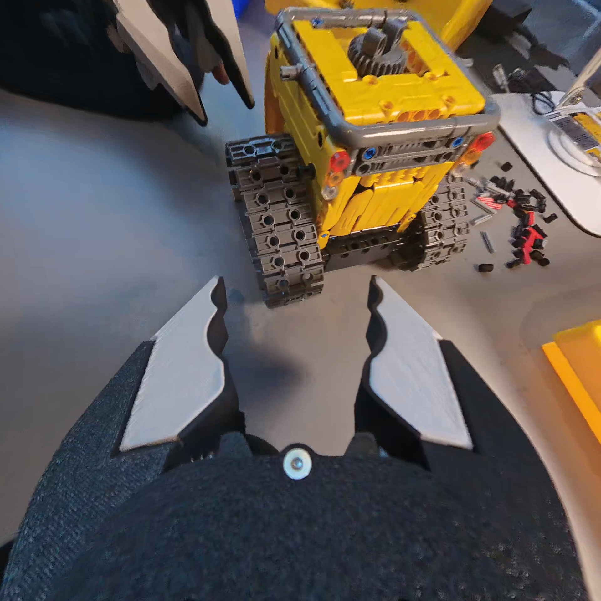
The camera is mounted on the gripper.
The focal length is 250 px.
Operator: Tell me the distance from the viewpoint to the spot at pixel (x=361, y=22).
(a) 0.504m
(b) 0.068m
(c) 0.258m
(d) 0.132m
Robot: d
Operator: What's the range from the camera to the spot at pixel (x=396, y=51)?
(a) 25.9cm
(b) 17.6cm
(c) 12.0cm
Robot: c
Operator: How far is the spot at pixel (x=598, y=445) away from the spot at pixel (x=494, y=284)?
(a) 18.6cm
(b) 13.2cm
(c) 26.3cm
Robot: b
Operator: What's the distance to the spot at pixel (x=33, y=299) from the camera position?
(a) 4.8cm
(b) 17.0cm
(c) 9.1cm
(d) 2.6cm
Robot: b
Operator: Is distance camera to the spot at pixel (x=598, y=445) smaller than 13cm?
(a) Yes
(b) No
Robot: b
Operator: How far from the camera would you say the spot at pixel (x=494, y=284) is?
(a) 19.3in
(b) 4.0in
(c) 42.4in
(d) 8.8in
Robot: d
